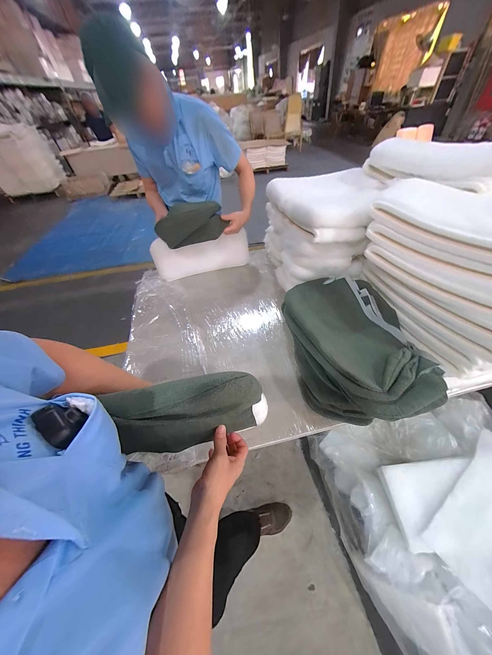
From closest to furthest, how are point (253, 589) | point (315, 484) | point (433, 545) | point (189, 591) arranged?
point (189, 591) → point (433, 545) → point (253, 589) → point (315, 484)

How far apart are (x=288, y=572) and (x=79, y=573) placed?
1.188 metres

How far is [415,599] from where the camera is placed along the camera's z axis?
0.744 meters

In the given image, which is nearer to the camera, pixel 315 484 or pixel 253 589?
pixel 253 589

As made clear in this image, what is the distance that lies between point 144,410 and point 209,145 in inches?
41.84

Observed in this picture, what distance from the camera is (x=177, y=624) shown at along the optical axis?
0.888 feet

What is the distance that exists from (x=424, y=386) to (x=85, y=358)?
2.422 feet

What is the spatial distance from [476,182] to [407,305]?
424 mm

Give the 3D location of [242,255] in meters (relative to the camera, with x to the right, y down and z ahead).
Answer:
(-0.016, -0.386, 1.150)

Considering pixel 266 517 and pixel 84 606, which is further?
pixel 266 517

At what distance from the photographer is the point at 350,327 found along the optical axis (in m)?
0.689

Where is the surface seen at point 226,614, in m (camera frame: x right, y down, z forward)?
(-0.078, 1.154, 0.858)

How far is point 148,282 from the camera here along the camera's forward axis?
3.646 ft

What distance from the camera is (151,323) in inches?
36.01

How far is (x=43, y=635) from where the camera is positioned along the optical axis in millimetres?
141

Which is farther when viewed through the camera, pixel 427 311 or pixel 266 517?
pixel 266 517

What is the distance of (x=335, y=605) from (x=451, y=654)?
14.19 inches

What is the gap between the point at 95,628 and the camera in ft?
0.532

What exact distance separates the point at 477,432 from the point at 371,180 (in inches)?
46.49

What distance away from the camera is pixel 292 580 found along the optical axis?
0.912 metres

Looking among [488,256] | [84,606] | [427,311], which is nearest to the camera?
[84,606]

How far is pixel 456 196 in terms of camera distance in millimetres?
542

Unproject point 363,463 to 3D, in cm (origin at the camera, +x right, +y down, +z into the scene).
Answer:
(56.6, 65.6, 102.8)
